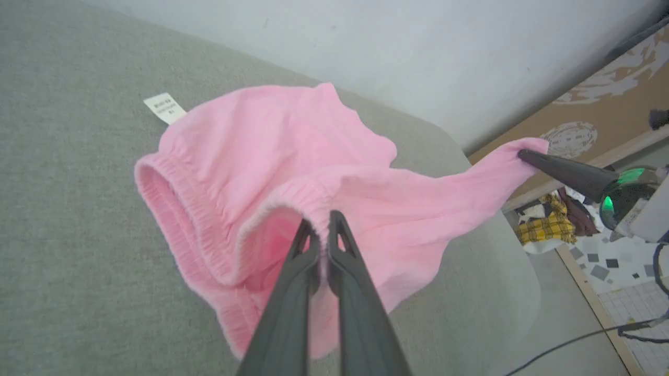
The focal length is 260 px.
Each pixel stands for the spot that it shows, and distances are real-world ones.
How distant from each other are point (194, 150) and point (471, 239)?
0.410 m

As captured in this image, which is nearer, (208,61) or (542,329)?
(208,61)

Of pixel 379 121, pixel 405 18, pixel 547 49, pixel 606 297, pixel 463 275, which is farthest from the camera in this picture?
pixel 606 297

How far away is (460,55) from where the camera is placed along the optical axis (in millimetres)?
658

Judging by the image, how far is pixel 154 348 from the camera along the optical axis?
0.142 m

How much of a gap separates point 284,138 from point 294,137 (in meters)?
0.018

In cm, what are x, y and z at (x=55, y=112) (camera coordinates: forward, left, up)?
(17.2, 19.4, 4.9)

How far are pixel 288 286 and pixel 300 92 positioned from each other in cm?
31.9

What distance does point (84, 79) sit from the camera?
198mm

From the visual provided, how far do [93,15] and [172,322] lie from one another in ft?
1.009

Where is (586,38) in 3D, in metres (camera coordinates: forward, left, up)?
(0.698, -0.735, 0.418)

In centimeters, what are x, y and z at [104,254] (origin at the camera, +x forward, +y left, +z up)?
(14.7, 13.3, -4.2)

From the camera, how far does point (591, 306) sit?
1.721m

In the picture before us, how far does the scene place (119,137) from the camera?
0.187 m

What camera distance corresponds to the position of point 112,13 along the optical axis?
0.263 metres

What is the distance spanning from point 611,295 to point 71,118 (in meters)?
2.740

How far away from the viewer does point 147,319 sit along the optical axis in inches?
5.70

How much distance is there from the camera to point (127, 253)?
0.153 m

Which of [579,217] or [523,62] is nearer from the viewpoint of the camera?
[523,62]

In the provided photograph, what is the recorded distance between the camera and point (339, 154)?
30.6 centimetres

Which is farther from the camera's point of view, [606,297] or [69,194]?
[606,297]

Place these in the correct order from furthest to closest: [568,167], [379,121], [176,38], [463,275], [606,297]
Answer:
[606,297]
[379,121]
[463,275]
[176,38]
[568,167]

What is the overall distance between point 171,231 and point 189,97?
140 millimetres
